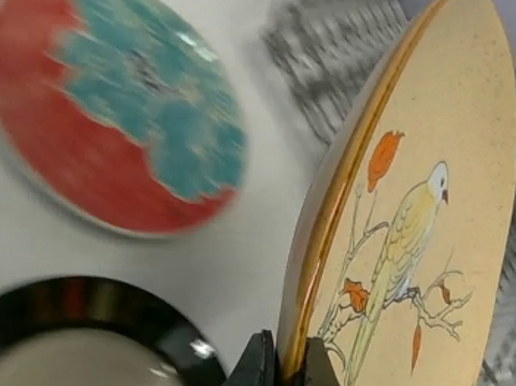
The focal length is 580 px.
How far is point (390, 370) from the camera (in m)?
0.221
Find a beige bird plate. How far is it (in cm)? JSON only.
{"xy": [403, 223], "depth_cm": 20.4}
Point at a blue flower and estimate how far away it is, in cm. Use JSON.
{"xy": [146, 77], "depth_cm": 47.3}
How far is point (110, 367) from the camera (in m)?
0.383
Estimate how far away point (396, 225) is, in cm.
20.0
